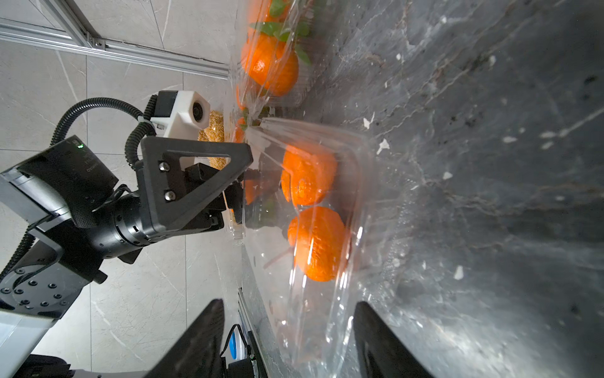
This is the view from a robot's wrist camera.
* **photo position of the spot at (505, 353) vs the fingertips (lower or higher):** lower
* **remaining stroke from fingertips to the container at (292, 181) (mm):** 97
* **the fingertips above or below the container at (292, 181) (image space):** below
